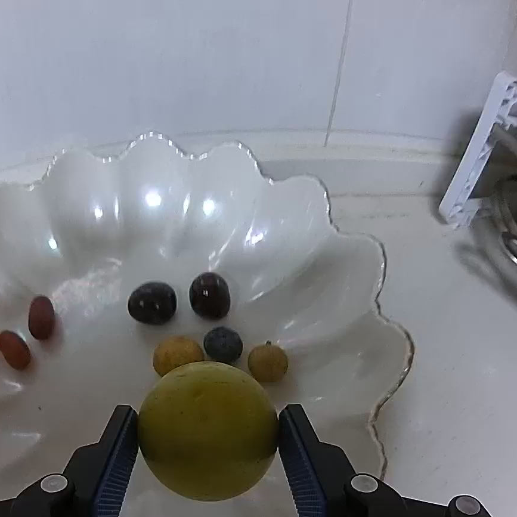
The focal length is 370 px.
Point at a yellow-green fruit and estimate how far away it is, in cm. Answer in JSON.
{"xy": [207, 427], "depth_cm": 10.3}
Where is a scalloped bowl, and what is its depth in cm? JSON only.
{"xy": [105, 226], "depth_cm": 26.0}
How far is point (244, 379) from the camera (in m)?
0.114
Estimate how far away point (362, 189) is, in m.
0.315
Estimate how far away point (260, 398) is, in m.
0.111
